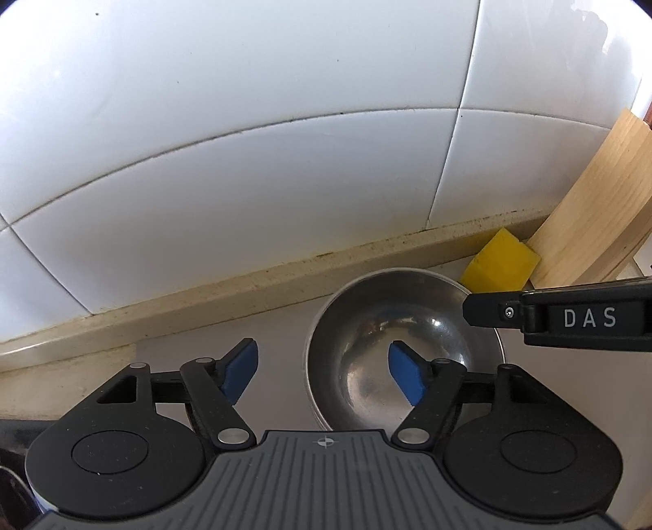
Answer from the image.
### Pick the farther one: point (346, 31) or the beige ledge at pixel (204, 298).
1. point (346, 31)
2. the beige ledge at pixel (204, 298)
2. the beige ledge at pixel (204, 298)

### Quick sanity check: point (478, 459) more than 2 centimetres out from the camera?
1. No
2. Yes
2. Yes

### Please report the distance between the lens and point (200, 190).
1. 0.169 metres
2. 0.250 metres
1. 0.169 metres

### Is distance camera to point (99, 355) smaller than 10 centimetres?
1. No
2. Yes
1. No

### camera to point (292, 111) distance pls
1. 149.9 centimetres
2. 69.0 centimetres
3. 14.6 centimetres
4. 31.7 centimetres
3. 14.6 centimetres

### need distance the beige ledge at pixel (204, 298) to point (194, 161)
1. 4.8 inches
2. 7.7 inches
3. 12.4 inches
1. 4.8 inches

